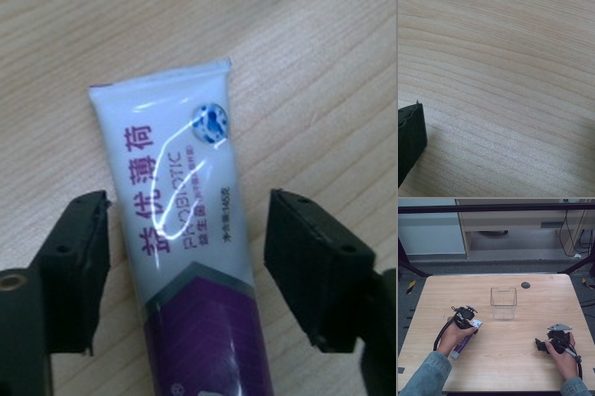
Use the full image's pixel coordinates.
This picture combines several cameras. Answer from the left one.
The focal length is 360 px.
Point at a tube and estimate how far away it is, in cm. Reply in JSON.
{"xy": [188, 248], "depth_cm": 10.1}
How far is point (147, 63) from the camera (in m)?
0.125
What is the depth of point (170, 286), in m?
0.099
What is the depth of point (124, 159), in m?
0.106
